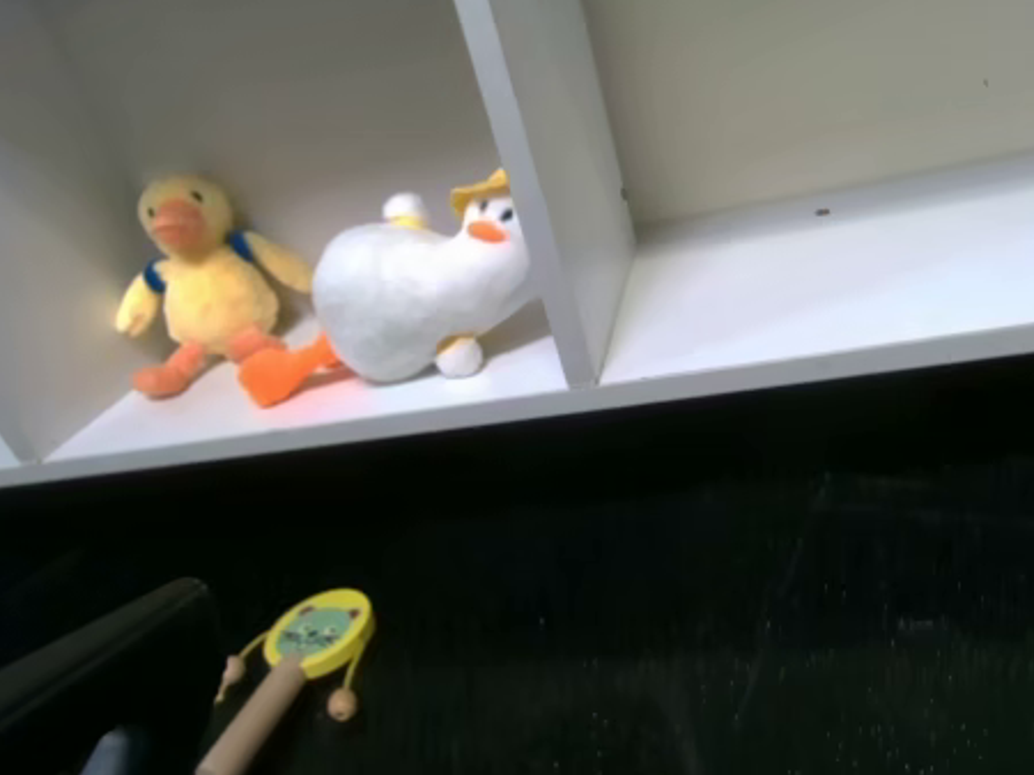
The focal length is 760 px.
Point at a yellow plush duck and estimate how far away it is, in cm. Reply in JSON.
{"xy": [196, 272], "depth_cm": 44.9}
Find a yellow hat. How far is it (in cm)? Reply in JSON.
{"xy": [479, 192], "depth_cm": 35.3}
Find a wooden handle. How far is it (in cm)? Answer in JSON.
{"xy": [256, 716], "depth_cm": 30.2}
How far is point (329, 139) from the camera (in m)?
0.459
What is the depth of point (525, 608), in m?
0.340
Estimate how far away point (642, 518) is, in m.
0.374
